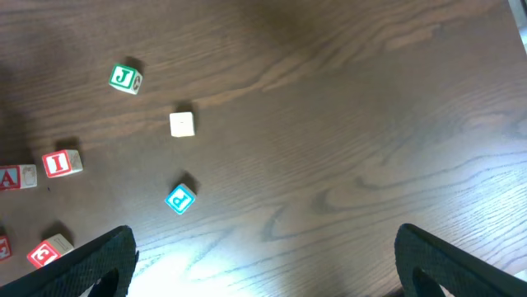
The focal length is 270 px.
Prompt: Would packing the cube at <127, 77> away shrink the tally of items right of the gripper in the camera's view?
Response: no

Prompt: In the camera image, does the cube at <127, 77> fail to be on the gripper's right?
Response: yes

